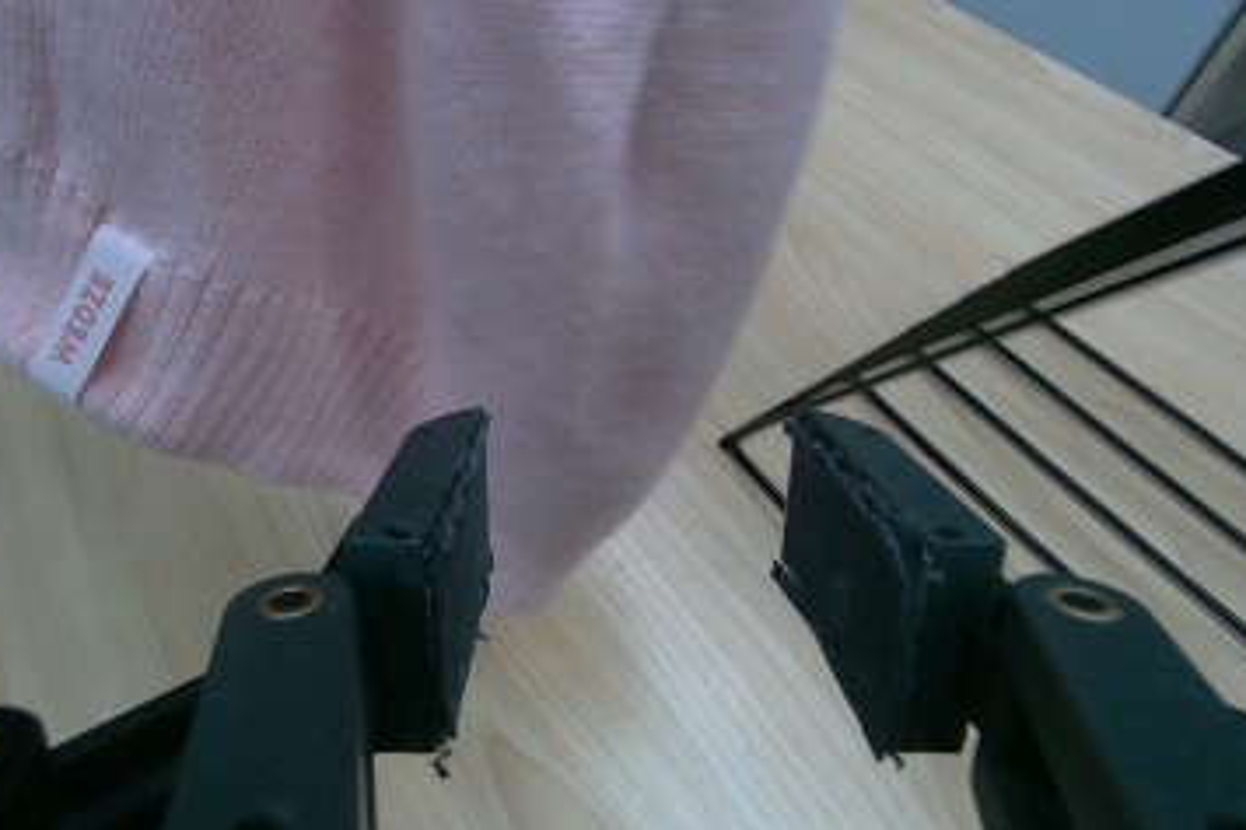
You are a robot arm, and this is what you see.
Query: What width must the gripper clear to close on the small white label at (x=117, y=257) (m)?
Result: Close to 0.012 m.
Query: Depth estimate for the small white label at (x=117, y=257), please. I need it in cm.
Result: Somewhere near 15.5 cm.
